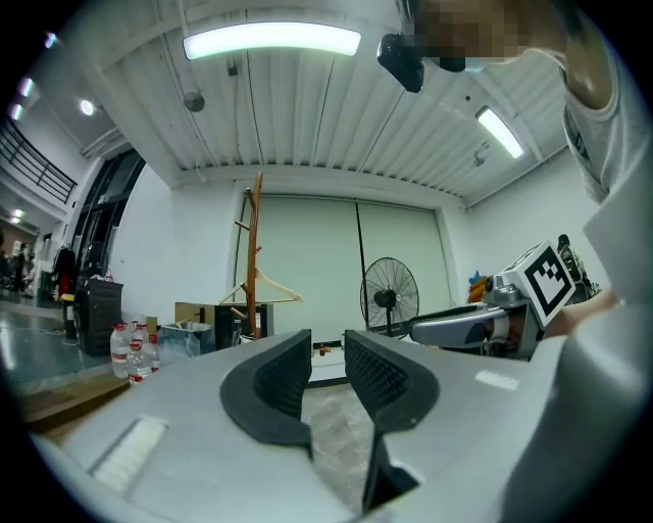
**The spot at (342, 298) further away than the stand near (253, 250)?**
Yes

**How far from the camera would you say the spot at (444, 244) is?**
Its depth is about 2.47 meters.

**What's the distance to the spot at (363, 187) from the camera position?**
The camera is 2.10 meters from the spot at (363, 187).

